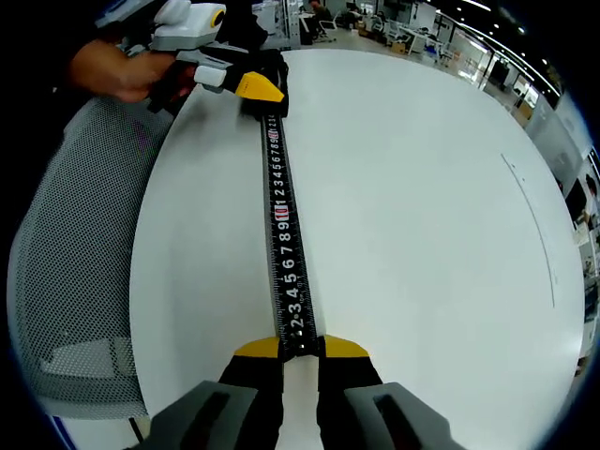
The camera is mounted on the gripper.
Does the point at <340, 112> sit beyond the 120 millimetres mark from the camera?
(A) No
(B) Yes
(B) Yes
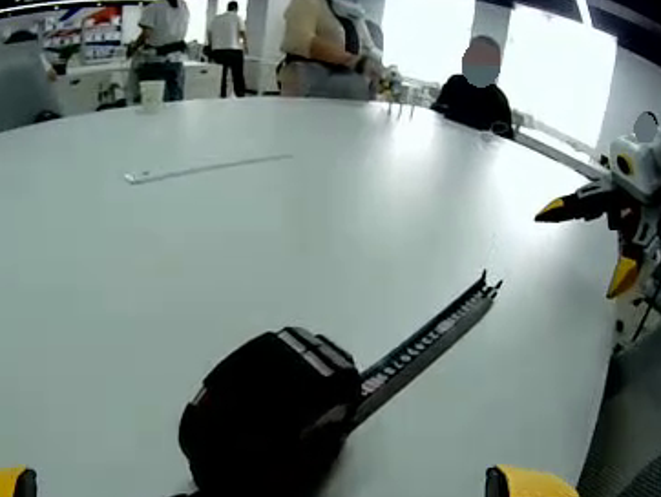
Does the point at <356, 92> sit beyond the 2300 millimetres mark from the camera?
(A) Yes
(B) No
(B) No
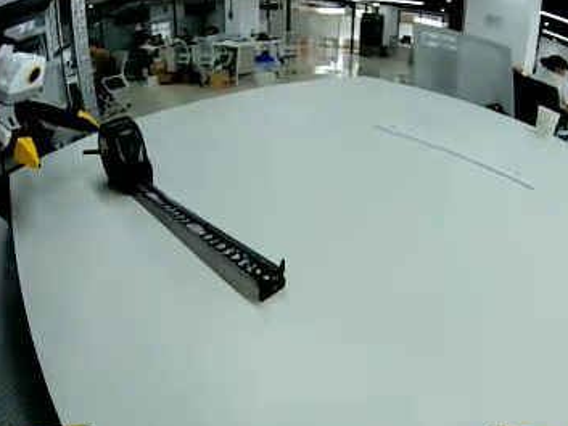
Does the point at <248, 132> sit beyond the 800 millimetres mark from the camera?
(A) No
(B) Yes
(A) No
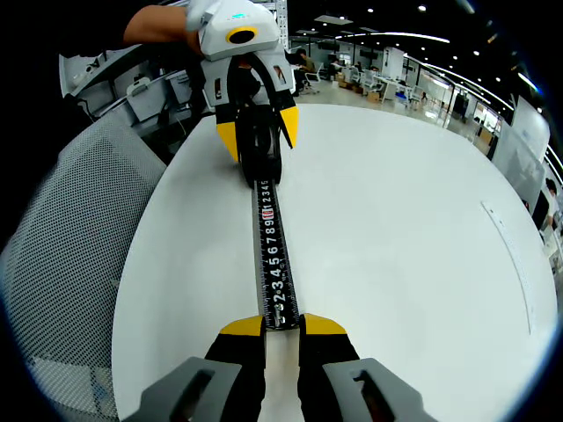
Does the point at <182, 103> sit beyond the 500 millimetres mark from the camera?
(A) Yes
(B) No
(A) Yes
